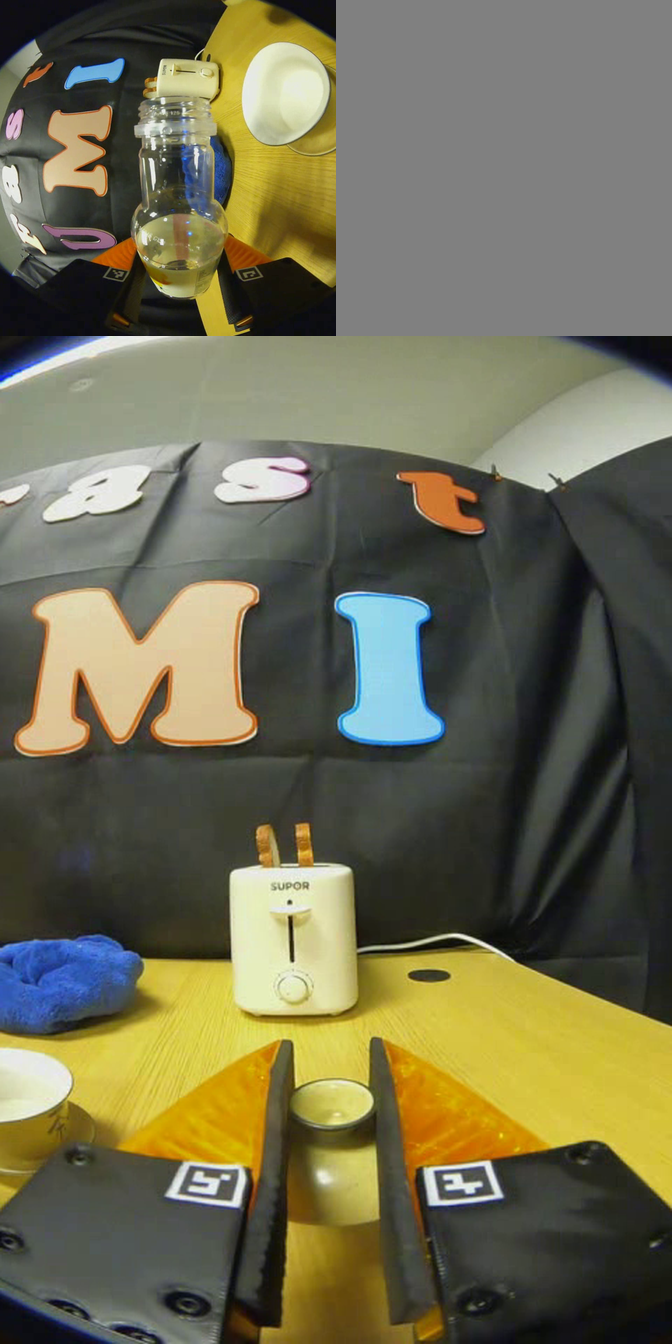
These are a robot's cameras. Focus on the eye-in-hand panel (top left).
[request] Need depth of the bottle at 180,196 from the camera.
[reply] 0.080 m, roughly.
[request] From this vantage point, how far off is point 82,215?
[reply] Looks like 0.499 m.
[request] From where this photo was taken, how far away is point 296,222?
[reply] Its depth is about 0.092 m.
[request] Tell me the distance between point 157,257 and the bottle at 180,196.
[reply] The distance is about 0.047 m.
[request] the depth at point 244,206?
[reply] Close to 0.199 m.
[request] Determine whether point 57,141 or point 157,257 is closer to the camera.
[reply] Looks like point 157,257.
